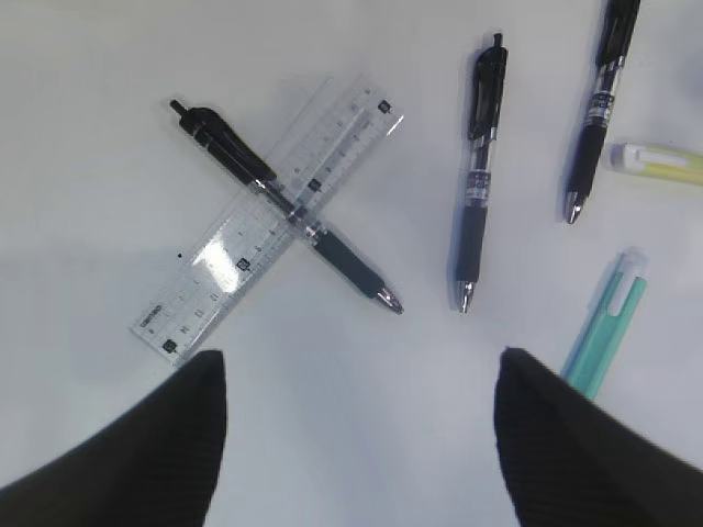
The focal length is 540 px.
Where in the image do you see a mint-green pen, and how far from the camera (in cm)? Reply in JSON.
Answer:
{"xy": [607, 328], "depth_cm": 28.2}

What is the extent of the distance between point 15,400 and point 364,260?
0.166 metres

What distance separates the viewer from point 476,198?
0.274m

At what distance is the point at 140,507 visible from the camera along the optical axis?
0.248ft

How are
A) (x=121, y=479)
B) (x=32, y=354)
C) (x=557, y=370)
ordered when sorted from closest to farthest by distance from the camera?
(x=121, y=479) < (x=32, y=354) < (x=557, y=370)

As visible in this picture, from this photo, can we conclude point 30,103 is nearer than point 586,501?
No

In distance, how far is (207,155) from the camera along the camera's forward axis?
259mm

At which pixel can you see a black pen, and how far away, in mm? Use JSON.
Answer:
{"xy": [341, 255], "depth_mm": 260}

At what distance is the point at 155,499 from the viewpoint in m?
0.081

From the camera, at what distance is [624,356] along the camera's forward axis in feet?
0.957

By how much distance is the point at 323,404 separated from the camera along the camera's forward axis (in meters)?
0.261

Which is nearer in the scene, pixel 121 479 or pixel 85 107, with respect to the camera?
pixel 121 479

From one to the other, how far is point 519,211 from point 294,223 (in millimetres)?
119

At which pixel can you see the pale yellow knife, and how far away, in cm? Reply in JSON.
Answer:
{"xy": [658, 163], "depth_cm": 29.3}

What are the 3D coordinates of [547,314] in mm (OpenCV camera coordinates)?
(103, 36, 285)

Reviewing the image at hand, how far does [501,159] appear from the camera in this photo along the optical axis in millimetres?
287

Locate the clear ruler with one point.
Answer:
(269, 220)

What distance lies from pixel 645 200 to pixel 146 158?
262 mm

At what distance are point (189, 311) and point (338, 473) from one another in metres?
0.105

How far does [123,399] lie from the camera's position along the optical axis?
0.245 metres

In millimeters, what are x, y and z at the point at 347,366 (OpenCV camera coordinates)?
(-2, 59, 264)
